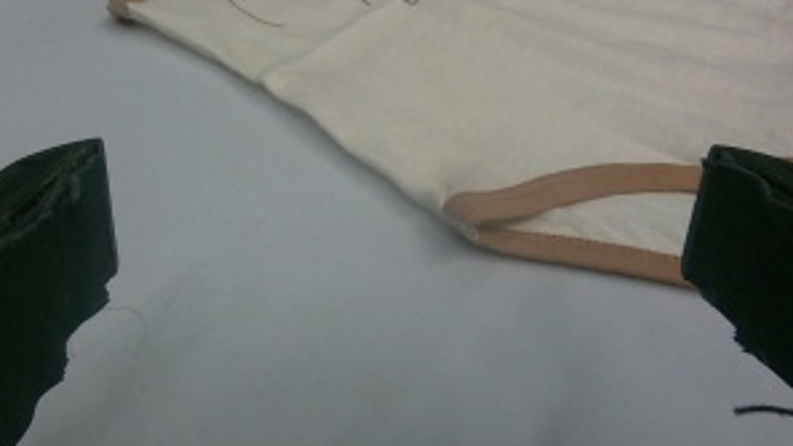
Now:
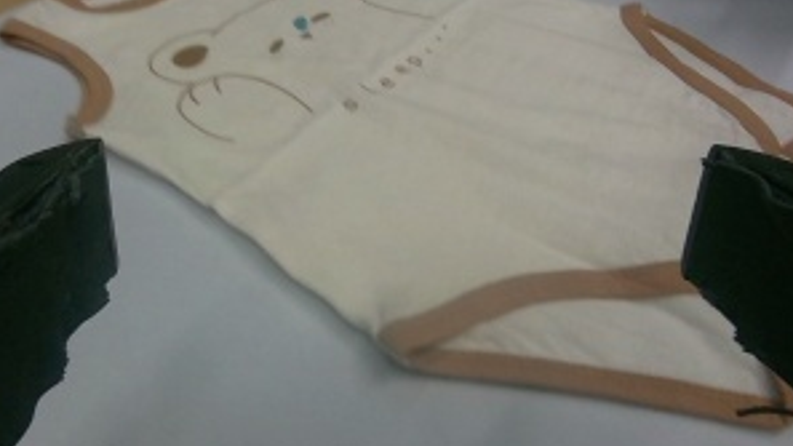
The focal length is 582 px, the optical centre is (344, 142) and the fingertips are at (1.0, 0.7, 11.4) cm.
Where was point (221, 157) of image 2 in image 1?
[272, 39]
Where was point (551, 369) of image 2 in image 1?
[637, 257]
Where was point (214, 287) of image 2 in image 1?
[262, 157]
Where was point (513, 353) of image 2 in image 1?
[595, 240]
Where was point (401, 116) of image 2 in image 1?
[466, 12]
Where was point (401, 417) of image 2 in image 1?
[468, 294]
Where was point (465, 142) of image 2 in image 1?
[537, 39]
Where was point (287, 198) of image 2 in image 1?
[342, 80]
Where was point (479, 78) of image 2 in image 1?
out of view
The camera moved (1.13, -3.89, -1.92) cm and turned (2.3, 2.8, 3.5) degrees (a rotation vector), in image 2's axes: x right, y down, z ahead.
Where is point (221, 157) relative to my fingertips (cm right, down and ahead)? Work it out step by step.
In image 1: (272, 39)
Lens distortion: small
Corrected for the turn = (272, 39) rotated by (-2.3, -2.8, -3.5) degrees = (238, 68)
Parallax in y = 68 - 157 = -89 px
Pixels from centre = 68 - 142 = -74 px
Depth = (focal length * move down - pixels from centre * move ahead) / parallax = (582 * (-3.89) - (-74) * (-1.92)) / (-89) = (-2263.98 - 142.08) / (-89) = -2406.06 / (-89) = 27.0 cm
Right of the camera = (x - centre x) * depth / focal length = (221 - 344) * 27.0 / 582 = -5.7 cm
Down from the camera = (y - centre y) * depth / focal length = (157 - 142) * 27.0 / 582 = 0.7 cm
Offset = (right, down, depth) - fingertips = (-5.7, 0.7, 27.0) - (1.0, 0.7, 11.4) = (-6.7, 0.0, 15.6) cm
Would the fingertips close on that exact spot? no
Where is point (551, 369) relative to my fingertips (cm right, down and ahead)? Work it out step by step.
In image 1: (637, 257)
Lens distortion: small
Corrected for the turn = (637, 257) rotated by (-2.3, -2.8, -3.5) degrees = (611, 261)
Parallax in y = 261 - 369 = -108 px
Pixels from centre = 261 - 142 = 119 px
Depth = (focal length * move down - pixels from centre * move ahead) / parallax = (582 * (-3.89) - 119 * (-1.92)) / (-108) = (-2263.98 - (-228.48)) / (-108) = -2035.5 / (-108) = 18.8 cm
Right of the camera = (x - centre x) * depth / focal length = (551 - 344) * 18.8 / 582 = 6.7 cm
Down from the camera = (y - centre y) * depth / focal length = (369 - 142) * 18.8 / 582 = 7.3 cm
Offset = (right, down, depth) - fingertips = (6.7, 7.3, 18.8) - (1.0, 0.7, 11.4) = (5.7, 6.6, 7.4) cm
Would the fingertips close on that exact spot? no
